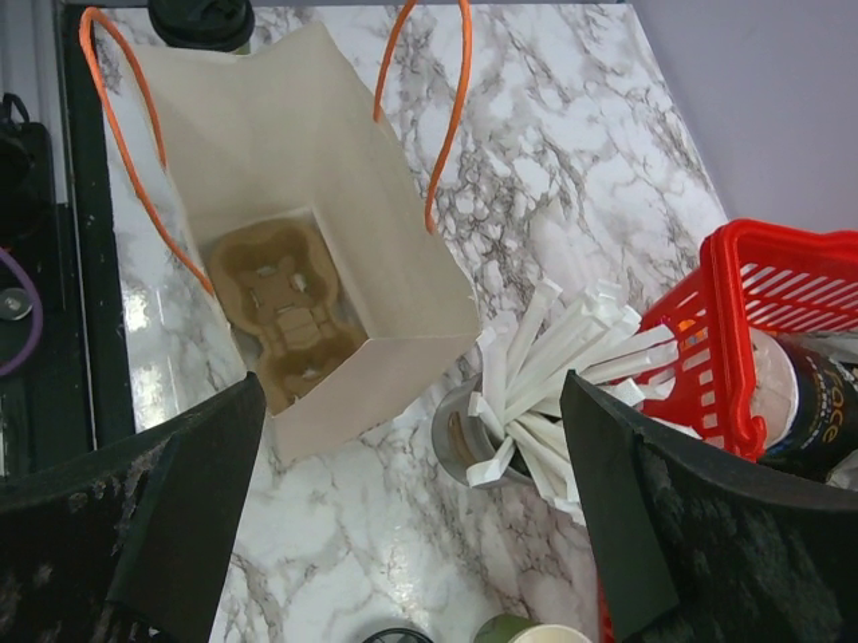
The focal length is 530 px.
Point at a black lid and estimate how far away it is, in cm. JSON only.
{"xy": [219, 26], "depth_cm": 45.5}
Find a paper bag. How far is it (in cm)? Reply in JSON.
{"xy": [272, 134], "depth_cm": 38.3}
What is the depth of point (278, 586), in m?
0.44
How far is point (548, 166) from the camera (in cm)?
64.1
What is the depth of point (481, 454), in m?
0.39
